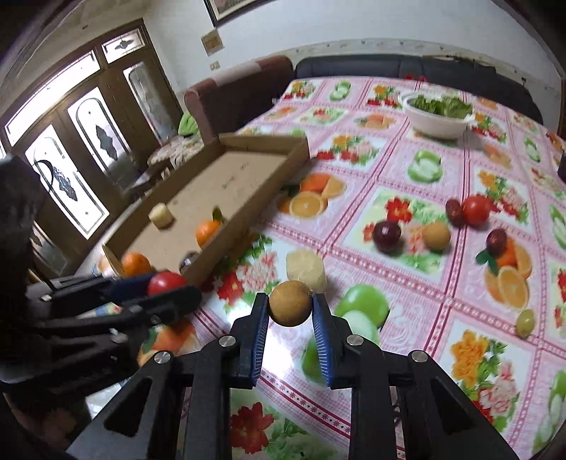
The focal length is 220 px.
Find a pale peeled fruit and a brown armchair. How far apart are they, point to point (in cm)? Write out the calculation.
Pale peeled fruit: at (305, 265), depth ≈ 16.0 cm
Brown armchair: at (229, 99), depth ≈ 117.8 cm
Gap in the image plane ≈ 105.1 cm
Depth gap = 117.8 − 16.0 = 101.8 cm
Total distance = √(gap in the image plane² + depth gap²) = √(105.1² + 101.8²) = 146.3 cm
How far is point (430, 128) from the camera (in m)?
0.265
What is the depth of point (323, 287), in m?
0.169
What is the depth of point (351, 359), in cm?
7.2
